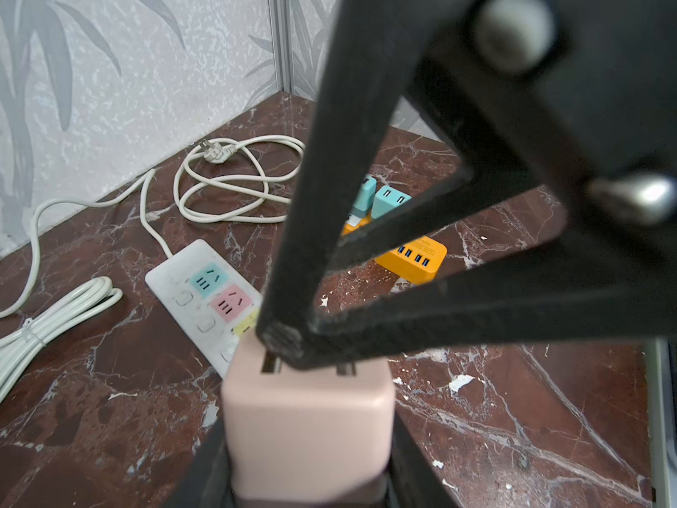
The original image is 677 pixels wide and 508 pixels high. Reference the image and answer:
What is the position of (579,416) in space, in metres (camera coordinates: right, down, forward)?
(0.221, 0.140, 0.285)

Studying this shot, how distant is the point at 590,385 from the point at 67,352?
21.13 inches

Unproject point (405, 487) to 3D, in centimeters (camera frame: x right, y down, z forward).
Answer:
(1.5, 5.0, 6.7)

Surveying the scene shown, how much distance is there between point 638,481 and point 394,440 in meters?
0.319

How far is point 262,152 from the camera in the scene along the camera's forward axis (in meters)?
0.523

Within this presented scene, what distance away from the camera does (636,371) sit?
1.035ft

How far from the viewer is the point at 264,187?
461 mm

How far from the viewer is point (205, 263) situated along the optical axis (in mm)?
325

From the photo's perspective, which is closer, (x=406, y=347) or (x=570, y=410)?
(x=406, y=347)

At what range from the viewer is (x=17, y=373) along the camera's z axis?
25.1cm

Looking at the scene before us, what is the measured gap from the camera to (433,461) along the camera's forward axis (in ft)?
0.225

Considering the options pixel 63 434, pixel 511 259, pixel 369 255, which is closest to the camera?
pixel 511 259

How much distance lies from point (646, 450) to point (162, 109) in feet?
2.460

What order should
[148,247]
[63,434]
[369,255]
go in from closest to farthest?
[369,255], [63,434], [148,247]

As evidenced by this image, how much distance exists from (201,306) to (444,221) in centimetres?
27.3

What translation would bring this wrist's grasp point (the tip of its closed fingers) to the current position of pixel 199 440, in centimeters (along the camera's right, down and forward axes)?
(-11.6, 10.5, 15.2)

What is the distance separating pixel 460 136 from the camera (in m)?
0.087

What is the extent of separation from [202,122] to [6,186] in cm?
32.8

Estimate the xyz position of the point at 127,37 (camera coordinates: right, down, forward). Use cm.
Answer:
(-32.6, -31.2, 41.0)

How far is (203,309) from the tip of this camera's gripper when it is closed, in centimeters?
23.8

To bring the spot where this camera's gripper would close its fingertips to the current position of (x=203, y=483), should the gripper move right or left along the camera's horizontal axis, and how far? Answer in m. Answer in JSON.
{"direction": "left", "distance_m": 0.021}

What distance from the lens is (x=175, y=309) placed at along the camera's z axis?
288mm

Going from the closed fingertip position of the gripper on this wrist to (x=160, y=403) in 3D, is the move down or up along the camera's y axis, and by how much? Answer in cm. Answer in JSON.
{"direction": "down", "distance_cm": 8.4}

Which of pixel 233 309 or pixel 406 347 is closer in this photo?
pixel 406 347

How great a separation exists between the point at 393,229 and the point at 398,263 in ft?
0.869

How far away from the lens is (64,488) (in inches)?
8.54

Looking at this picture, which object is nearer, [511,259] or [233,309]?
[511,259]
